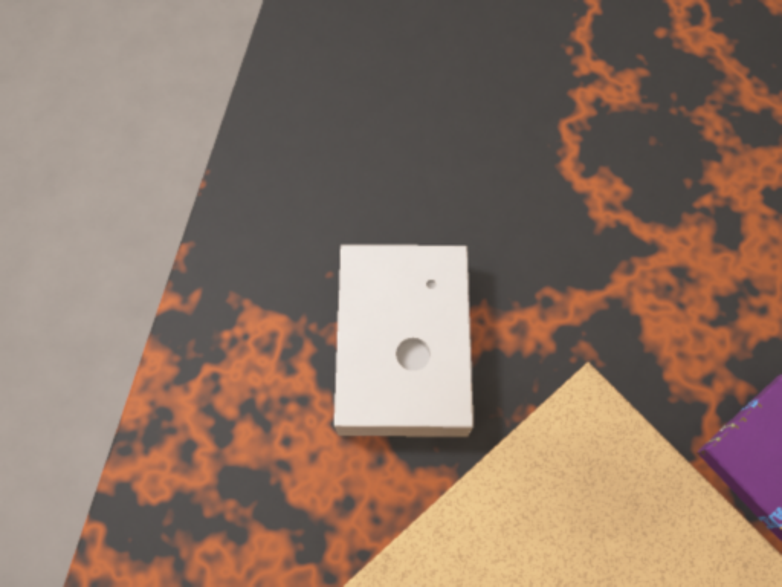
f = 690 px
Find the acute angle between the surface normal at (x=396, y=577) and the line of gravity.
0 deg
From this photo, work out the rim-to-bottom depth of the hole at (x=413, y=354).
7 mm
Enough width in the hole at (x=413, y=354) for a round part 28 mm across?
no
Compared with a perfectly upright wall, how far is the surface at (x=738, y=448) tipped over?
90 deg
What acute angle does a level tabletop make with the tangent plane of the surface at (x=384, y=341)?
0 deg
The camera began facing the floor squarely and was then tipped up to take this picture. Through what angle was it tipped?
21 deg
